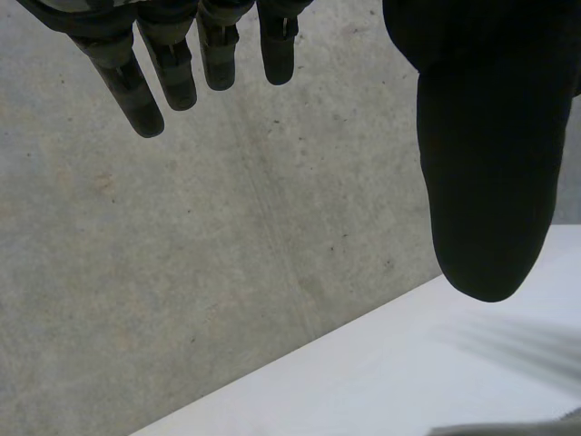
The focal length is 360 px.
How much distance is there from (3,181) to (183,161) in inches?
10.59

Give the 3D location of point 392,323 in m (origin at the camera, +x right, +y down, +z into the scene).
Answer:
(0.185, 0.188, 0.649)

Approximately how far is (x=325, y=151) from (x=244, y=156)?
0.164 metres

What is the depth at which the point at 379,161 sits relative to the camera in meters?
0.753

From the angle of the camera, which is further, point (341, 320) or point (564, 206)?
point (564, 206)

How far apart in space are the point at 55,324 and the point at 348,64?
0.712 meters

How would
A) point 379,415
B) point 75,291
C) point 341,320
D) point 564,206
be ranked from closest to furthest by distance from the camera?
point 379,415, point 75,291, point 341,320, point 564,206

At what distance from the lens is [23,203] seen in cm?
54.6

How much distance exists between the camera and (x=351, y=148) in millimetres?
732

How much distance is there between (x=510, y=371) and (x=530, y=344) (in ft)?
0.198

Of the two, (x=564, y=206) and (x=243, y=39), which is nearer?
(x=243, y=39)

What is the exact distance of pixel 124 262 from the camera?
591 millimetres

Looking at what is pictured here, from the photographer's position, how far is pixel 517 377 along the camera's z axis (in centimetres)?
41.8

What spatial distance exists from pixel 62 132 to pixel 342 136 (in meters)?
0.498

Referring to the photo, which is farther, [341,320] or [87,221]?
[341,320]

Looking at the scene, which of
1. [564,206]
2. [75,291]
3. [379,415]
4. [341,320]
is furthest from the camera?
[564,206]

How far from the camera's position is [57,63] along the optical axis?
1.853ft

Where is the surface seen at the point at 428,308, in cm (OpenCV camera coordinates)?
(25.5, 16.2, 65.8)

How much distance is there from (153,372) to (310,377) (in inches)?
10.52

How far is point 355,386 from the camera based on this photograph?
498mm

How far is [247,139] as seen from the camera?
2.173 ft

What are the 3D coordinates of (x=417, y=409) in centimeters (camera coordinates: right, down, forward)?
(14.9, 22.2, 41.8)

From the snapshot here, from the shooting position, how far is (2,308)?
21.07 inches
